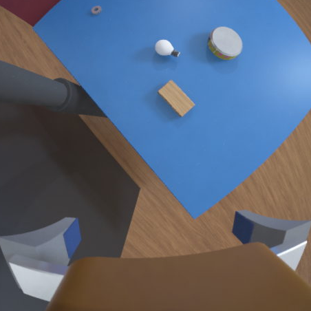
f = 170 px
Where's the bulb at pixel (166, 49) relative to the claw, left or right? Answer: right
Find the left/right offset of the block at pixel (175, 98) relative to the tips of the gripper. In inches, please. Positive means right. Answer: 2.6
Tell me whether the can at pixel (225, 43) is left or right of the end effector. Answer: right
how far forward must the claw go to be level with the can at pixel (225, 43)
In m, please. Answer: 0.240
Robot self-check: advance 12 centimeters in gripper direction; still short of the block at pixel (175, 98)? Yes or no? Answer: yes
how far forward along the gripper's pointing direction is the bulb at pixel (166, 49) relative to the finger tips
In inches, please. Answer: 10.2
